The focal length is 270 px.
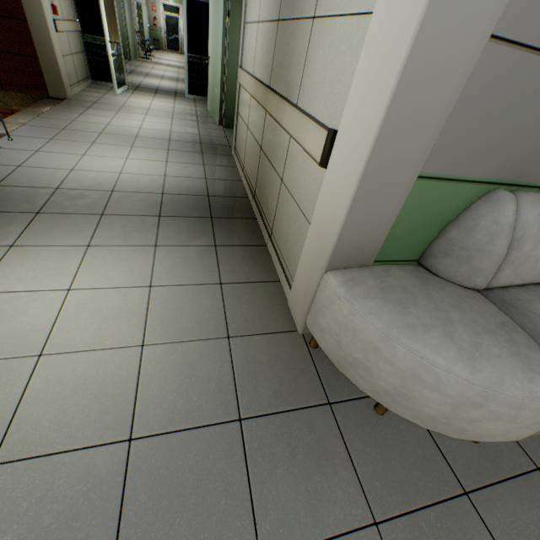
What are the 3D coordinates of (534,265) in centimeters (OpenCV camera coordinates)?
(145, -3, 148)

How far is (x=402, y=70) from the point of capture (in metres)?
0.92

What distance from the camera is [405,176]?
1200mm

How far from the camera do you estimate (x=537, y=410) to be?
1.08 m

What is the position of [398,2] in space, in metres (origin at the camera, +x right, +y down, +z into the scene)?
(0.43, -0.90, 0.91)

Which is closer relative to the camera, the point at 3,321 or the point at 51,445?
the point at 51,445

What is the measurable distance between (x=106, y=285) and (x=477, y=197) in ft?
7.66

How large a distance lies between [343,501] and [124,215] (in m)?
2.69

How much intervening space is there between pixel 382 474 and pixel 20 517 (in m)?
1.47

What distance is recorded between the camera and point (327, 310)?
145 cm

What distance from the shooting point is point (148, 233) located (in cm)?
242

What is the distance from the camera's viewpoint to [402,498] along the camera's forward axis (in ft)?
4.00

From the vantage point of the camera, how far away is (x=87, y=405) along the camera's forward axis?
1.30 m

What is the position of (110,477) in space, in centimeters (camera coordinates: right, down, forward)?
(-65, 85, 111)

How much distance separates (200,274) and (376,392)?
145 cm

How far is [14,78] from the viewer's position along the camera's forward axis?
502 cm

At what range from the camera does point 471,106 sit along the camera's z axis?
1090mm

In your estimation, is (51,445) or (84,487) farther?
(51,445)

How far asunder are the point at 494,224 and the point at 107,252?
8.29 feet

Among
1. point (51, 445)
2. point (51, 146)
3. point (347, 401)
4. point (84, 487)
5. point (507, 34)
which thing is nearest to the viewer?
point (507, 34)

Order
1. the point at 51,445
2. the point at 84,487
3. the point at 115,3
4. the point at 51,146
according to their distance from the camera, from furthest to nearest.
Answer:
the point at 115,3 → the point at 51,146 → the point at 51,445 → the point at 84,487

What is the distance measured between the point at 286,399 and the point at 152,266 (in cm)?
140

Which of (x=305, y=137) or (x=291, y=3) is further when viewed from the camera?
(x=291, y=3)
